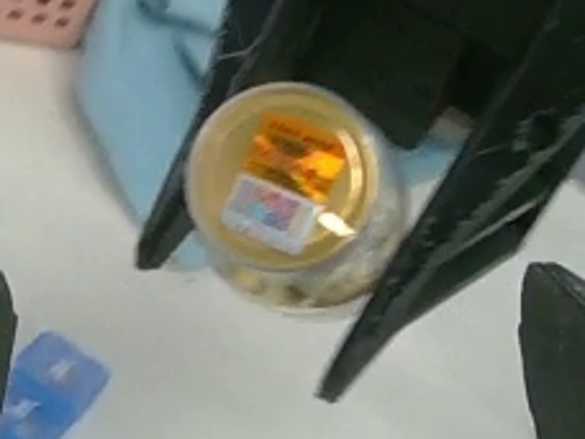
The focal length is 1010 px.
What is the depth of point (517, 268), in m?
0.67
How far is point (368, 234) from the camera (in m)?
0.21
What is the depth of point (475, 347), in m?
0.60
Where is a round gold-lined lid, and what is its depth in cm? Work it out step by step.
Location: (288, 173)
Edges: (198, 134), (366, 218)
Span in the image = sqrt((366 - 198)^2 + (218 - 134)^2) = 188 px
Actual span: about 3.8 cm
Depth = focal length * actual span / span in the image = 1010 * 3.8 / 188 = 20.4 cm
